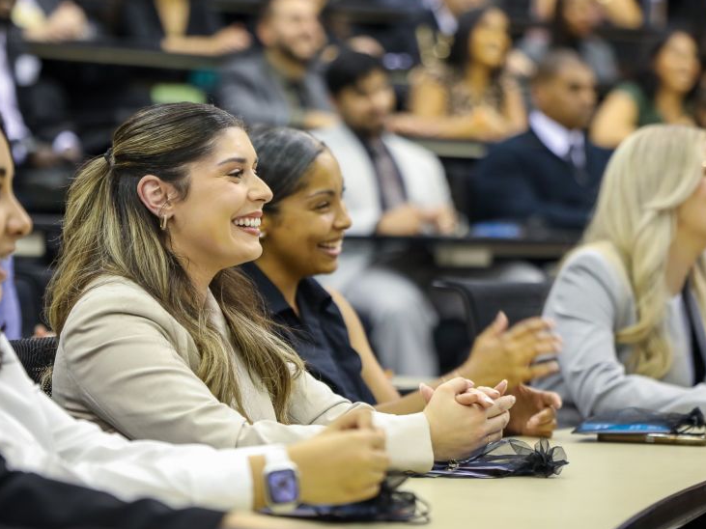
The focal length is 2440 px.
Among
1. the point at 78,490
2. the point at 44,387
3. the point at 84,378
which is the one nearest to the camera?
the point at 78,490

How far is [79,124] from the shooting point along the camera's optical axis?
35.1 ft

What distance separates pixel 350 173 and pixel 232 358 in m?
6.07

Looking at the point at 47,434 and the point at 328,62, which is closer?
the point at 47,434

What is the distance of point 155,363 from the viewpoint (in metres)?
3.54

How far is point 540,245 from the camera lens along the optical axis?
979cm

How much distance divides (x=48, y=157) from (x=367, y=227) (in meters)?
1.34

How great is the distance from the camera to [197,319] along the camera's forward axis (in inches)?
158

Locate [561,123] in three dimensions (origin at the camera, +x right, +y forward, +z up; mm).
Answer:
(996, 11630, 675)

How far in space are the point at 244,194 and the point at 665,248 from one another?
206 centimetres

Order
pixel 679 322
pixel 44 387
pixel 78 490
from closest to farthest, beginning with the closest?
pixel 78 490
pixel 44 387
pixel 679 322

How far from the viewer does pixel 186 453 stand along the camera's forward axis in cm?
310

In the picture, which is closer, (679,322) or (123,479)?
(123,479)

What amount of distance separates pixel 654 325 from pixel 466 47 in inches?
264

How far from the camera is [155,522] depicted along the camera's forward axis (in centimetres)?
265

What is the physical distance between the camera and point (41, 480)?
8.98 ft

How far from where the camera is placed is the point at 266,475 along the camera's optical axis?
2.99 metres

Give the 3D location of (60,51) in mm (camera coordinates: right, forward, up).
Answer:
(-1433, 11940, 1043)

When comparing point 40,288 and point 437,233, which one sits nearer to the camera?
point 40,288

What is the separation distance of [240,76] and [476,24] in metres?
1.42

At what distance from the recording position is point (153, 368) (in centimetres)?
352

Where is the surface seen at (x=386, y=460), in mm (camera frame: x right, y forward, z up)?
(43, 3100, -250)

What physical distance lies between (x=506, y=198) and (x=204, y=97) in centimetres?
181
